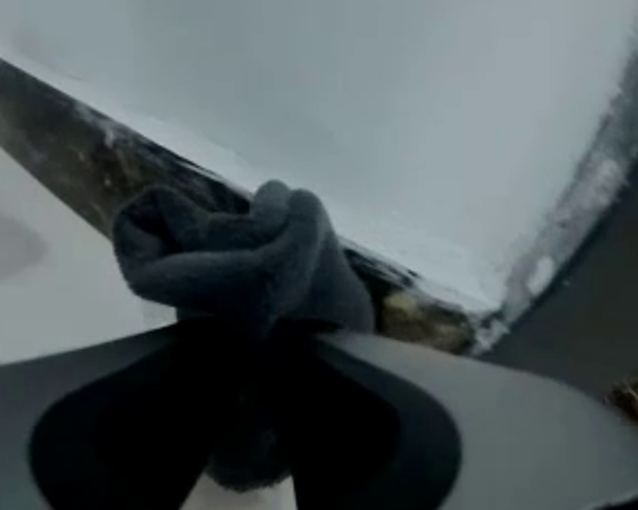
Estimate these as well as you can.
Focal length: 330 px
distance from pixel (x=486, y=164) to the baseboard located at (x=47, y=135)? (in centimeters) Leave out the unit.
28.4
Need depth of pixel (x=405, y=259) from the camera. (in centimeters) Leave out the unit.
13.6
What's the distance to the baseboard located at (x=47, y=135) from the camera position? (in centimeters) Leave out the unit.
18.9
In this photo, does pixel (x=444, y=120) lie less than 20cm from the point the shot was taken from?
yes
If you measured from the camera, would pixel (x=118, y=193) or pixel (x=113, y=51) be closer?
pixel (x=113, y=51)
